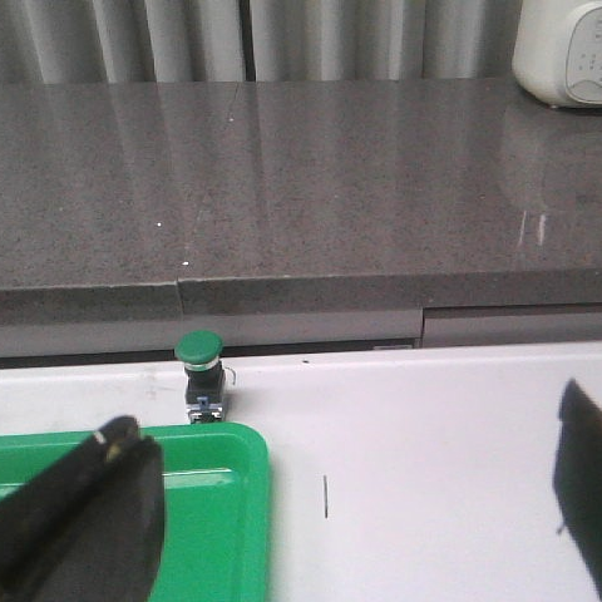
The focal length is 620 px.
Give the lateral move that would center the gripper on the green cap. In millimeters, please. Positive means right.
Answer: -123
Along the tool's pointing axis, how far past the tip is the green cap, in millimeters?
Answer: 358
